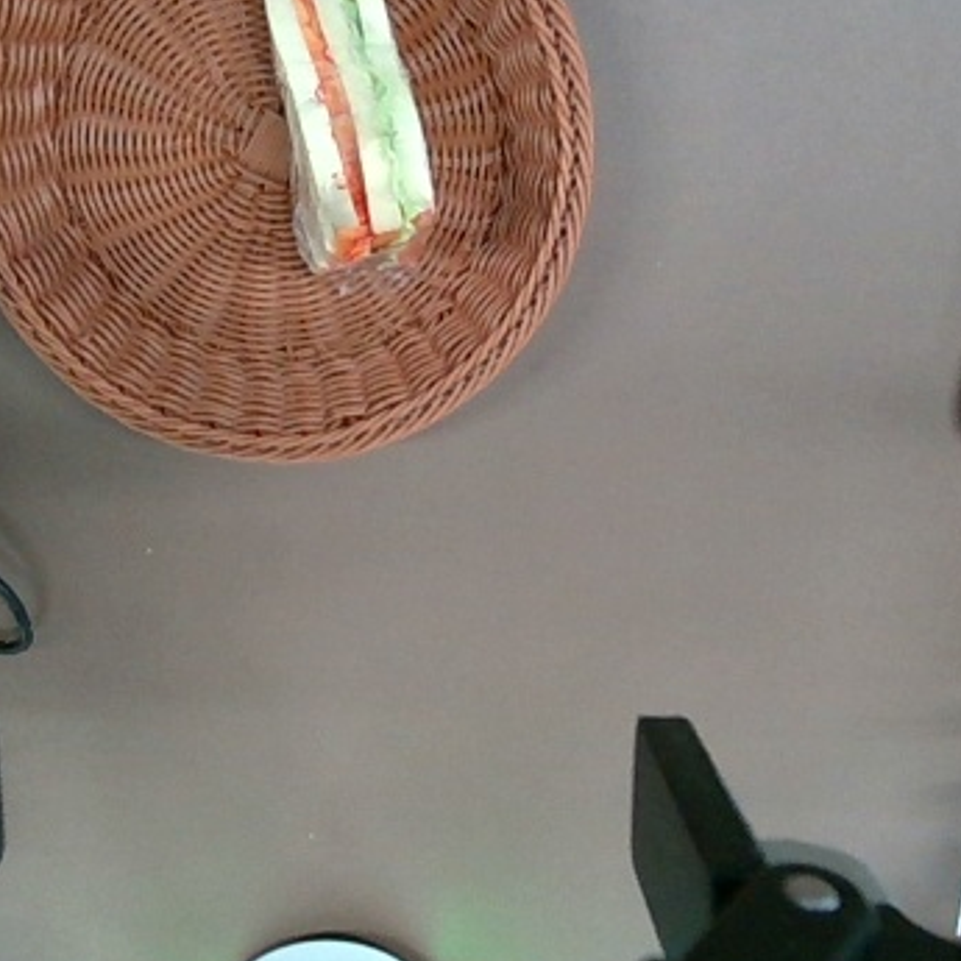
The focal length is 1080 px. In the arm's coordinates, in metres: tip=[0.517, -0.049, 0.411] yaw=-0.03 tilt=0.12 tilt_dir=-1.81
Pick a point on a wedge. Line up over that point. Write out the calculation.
Wedge: at (344, 104)
Spot straight below the gripper: (395, 272)
Gap right in the image ≈ -0.018 m
Gap up in the image ≈ 0.085 m
Image right, in the arm's axes = (cos(yaw), sin(yaw)) = (cos(-0.03), sin(-0.03)) = (1.000, -0.030)
Image up, in the arm's axes = (-sin(yaw), cos(yaw)) = (0.030, 1.000)
Move = gap right * image right + gap up * image up = -0.018 * (1.000, -0.030) + 0.085 * (0.030, 1.000) = (-0.015, 0.086) m
New position = tip + move = (0.517, -0.049) + (-0.015, 0.086) = (0.502, 0.037) m
Distance to move = sqrt((-0.015)^2 + 0.086^2) = 0.087 m
Lined up before moving (within 0.02 m)? 0.087 >= 0.02, so no
